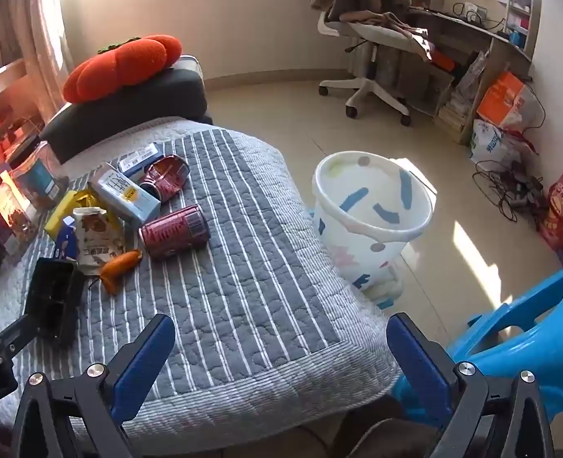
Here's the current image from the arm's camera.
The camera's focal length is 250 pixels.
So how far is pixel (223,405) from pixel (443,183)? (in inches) 41.5 inches
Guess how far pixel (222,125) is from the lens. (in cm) 111.2 centimetres
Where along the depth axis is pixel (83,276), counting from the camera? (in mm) 260 millimetres
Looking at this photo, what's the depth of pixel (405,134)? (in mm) 1118 millimetres
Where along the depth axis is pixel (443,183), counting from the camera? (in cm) 87.7 centimetres
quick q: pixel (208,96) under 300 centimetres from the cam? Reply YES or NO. YES
